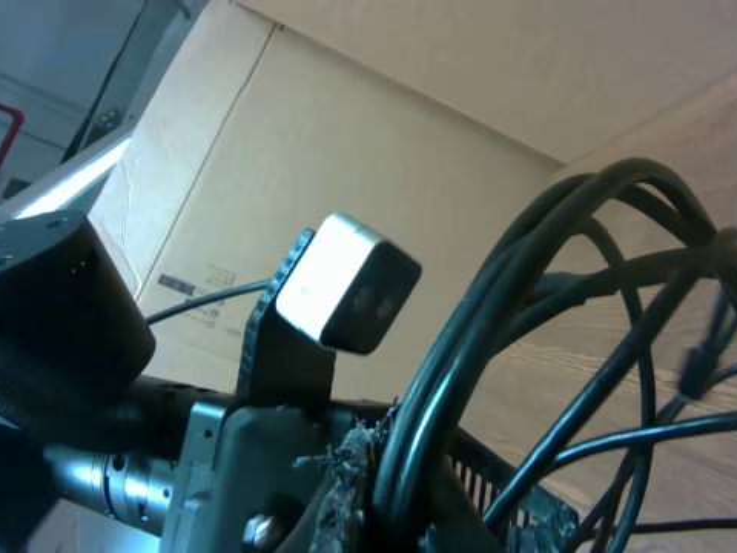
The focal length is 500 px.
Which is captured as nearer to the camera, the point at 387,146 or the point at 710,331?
the point at 710,331

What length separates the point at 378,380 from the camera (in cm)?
100.4

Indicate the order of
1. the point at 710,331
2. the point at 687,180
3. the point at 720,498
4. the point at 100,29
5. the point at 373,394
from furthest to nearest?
1. the point at 100,29
2. the point at 373,394
3. the point at 687,180
4. the point at 710,331
5. the point at 720,498

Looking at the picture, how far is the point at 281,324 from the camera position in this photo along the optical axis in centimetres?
18.2

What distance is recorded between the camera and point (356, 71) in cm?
102.8

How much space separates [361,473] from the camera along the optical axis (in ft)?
0.24

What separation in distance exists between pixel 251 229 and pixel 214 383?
0.30 m

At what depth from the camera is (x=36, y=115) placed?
3301 millimetres

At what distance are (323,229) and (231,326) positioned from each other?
33.68 inches

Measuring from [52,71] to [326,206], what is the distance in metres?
3.20

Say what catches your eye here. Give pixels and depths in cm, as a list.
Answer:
- cardboard box (306, 140): 102.0 cm

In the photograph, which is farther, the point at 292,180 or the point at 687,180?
the point at 292,180

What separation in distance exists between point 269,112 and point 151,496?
94.6cm

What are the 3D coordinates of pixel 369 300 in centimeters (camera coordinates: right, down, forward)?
(0.1, 0.8, 17.7)

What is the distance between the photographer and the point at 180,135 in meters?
1.01

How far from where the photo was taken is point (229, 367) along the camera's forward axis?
985 millimetres

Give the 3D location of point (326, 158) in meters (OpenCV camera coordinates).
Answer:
(-0.083, -0.238, 1.020)

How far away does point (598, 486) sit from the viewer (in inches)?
21.20
